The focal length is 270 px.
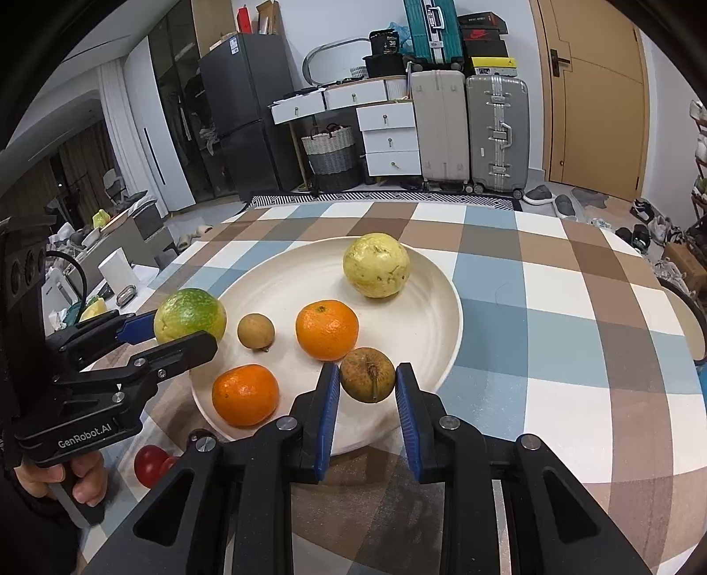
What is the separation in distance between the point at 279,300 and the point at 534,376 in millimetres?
196

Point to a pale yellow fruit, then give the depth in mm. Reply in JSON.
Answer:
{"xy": [376, 264], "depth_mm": 175}

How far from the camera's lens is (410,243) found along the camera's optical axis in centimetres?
25.6

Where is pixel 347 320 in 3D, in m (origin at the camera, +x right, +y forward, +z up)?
(-0.011, 0.156, -0.008)

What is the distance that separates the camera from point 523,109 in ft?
3.011

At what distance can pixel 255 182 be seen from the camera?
5.874ft

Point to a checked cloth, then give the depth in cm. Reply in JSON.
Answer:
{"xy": [553, 309], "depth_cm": 17.2}

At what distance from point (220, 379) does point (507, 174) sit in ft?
5.162

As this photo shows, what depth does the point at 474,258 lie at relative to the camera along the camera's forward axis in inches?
8.90

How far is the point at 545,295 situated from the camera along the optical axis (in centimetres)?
18.4

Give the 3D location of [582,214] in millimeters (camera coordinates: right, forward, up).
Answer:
(1306, 1181, 550)

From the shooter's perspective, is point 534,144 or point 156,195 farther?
point 156,195

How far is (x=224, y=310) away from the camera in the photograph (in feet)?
0.568

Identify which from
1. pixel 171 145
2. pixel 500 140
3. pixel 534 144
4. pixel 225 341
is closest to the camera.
pixel 225 341

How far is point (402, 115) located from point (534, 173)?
1041 millimetres

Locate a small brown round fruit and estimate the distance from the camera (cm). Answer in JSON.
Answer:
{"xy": [255, 331], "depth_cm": 17.1}

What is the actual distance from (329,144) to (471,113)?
884 mm

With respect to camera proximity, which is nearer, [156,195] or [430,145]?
[430,145]

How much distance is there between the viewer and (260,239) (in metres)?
0.329

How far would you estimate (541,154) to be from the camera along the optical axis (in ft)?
4.599
